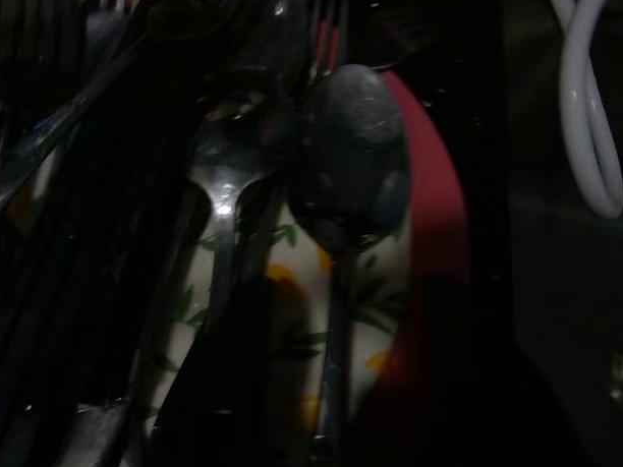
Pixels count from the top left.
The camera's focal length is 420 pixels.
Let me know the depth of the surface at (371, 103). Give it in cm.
The range from the camera to the surface at (371, 103) is 11.7 cm.

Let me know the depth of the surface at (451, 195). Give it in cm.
The range from the camera to the surface at (451, 195) is 12.8 cm.

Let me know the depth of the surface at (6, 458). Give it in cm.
The range from the camera to the surface at (6, 458) is 8.4 cm.

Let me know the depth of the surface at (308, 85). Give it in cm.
The range from the camera to the surface at (308, 85) is 14.2 cm.

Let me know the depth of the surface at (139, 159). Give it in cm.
The range from the camera to the surface at (139, 159) is 11.6 cm.

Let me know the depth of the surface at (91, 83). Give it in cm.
The range from the camera to the surface at (91, 83) is 12.5 cm.

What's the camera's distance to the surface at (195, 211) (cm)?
The camera sees the surface at (195, 211) at a depth of 11.9 cm.

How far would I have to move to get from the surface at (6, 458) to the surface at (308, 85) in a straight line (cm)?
The surface at (6, 458) and the surface at (308, 85) are 12.7 cm apart.

